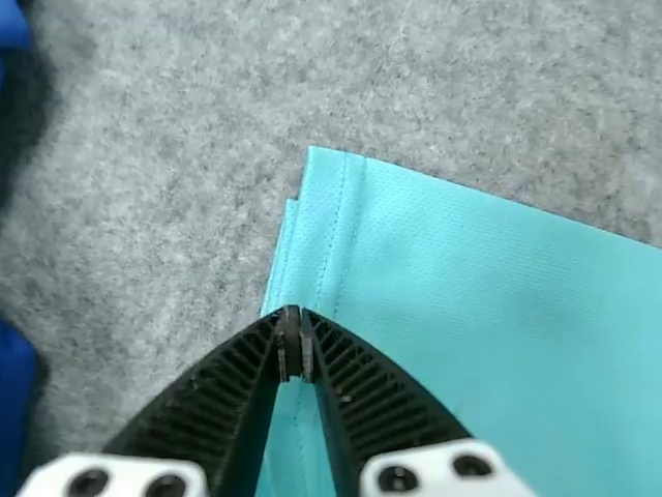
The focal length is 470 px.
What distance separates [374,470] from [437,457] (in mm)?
11

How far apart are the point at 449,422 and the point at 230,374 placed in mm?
45

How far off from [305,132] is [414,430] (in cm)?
10.1

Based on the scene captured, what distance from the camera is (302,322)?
0.123m

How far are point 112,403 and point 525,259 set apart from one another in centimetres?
13.3

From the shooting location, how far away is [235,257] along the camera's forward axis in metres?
0.149

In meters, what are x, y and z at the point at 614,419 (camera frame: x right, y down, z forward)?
(0.091, 0.054, 0.144)

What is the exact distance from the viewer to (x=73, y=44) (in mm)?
153

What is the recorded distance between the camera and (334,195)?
14.1cm

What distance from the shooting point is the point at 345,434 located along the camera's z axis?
3.34 inches

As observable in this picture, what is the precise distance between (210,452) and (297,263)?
0.214 feet

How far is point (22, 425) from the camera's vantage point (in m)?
0.136

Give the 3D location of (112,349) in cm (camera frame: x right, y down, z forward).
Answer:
(-6.3, 3.3, 14.5)

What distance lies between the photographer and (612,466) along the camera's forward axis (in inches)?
5.63

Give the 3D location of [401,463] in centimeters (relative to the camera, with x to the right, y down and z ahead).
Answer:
(1.3, 3.5, 7.5)

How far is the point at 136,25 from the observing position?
155 mm

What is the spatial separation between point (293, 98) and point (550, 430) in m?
0.131

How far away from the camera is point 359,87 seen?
6.22 inches
